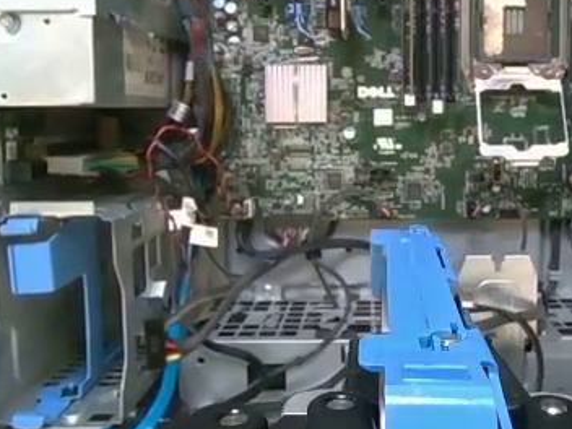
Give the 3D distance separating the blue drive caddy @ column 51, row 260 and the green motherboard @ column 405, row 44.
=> 26.9 centimetres
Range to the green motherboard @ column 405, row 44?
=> 44.9 centimetres
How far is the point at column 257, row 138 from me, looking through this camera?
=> 47.5 centimetres
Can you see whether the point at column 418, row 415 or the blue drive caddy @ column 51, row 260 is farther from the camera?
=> the blue drive caddy @ column 51, row 260
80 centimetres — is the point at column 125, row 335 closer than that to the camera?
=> yes
